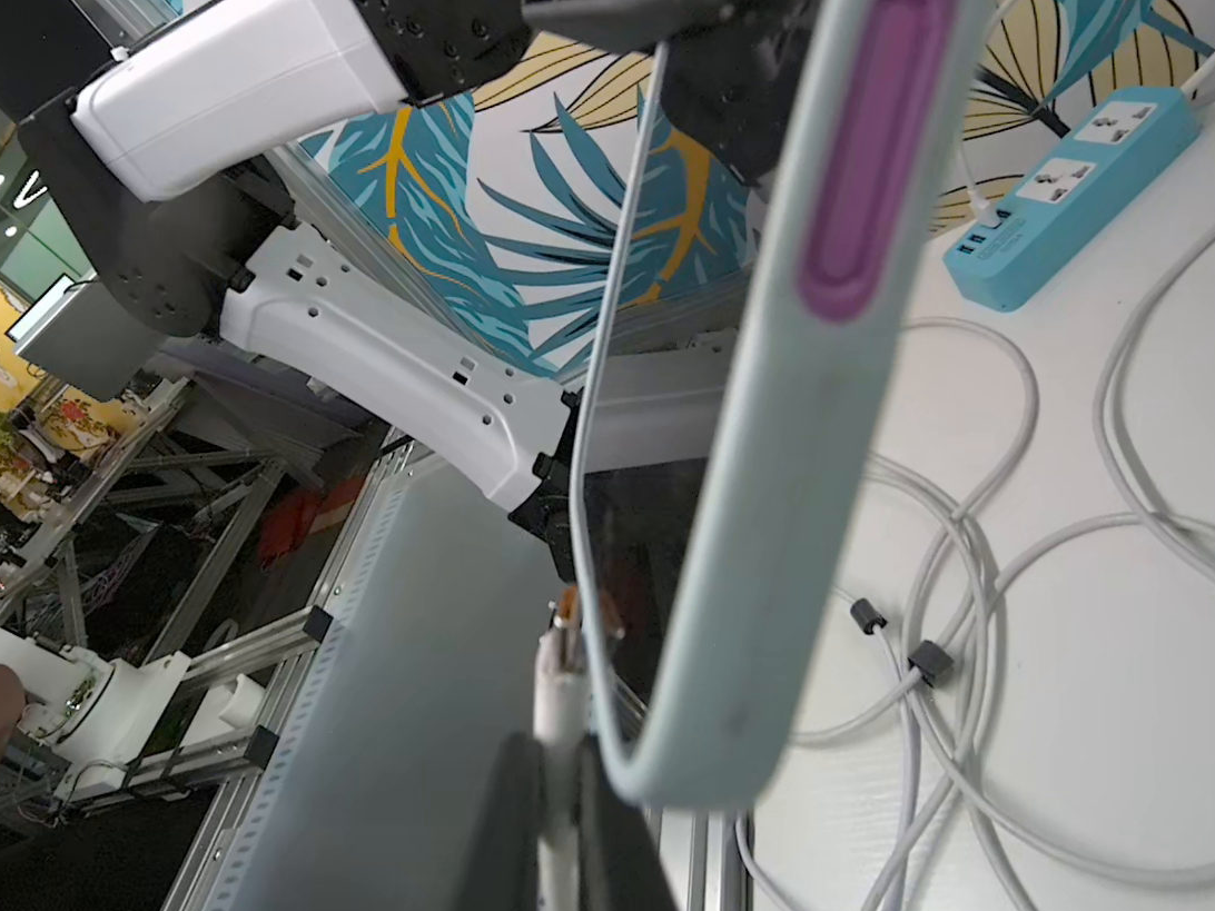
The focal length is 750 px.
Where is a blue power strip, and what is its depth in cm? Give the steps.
Position in the image: (1110, 157)
Opposite edges: (1041, 162), (1104, 226)
Apparent size = sqrt((1104 - 1041)**2 + (226 - 162)**2) = 90 px
True size ~ 5.4 cm
Depth = focal length * true size / apparent size = 750 * 5.4 / 90 = 45.0 cm
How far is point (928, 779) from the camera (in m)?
0.336
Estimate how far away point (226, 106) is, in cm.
31.7
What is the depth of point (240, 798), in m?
0.723
